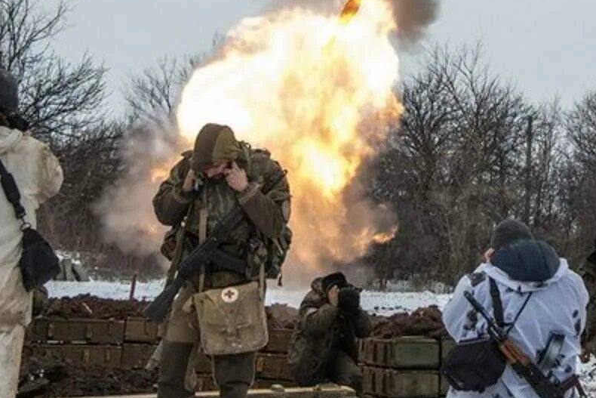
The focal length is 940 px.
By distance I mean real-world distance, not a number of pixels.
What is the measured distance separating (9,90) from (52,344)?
23.6 ft

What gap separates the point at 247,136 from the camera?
776 inches

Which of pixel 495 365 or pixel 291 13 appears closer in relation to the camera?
pixel 495 365

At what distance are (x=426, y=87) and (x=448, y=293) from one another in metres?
17.4

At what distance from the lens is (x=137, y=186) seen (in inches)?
958

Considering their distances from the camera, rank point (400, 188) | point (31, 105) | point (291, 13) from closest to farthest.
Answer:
point (291, 13)
point (31, 105)
point (400, 188)

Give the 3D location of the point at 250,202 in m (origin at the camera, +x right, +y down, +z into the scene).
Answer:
(-0.28, 0.02, 5.52)

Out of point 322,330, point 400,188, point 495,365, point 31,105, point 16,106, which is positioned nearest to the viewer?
point 495,365

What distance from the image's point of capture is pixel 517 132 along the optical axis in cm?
4792

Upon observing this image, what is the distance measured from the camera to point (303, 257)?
24.3 m

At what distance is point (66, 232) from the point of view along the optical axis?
32.9 meters

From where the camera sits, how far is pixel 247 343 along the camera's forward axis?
5484mm

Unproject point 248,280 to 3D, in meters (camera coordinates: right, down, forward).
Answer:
(-0.30, 0.49, 5.67)

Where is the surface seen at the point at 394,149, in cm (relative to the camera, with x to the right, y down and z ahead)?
(425, -216, 4160)

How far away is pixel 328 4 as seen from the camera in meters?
19.2

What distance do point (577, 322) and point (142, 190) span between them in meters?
20.2

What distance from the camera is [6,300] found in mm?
4911

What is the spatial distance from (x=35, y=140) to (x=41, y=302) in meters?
1.98

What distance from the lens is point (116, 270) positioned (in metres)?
31.5

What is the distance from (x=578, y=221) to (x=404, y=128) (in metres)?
8.65

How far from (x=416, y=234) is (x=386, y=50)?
879 inches

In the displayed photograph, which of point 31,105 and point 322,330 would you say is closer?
point 322,330

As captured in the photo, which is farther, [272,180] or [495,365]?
[272,180]
